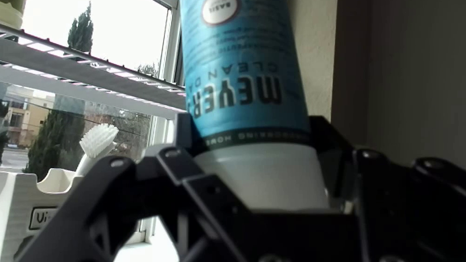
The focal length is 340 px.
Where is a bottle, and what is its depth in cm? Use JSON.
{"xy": [245, 92], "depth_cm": 14.0}
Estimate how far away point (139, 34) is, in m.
0.926
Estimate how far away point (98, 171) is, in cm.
11.1
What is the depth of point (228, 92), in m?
0.143
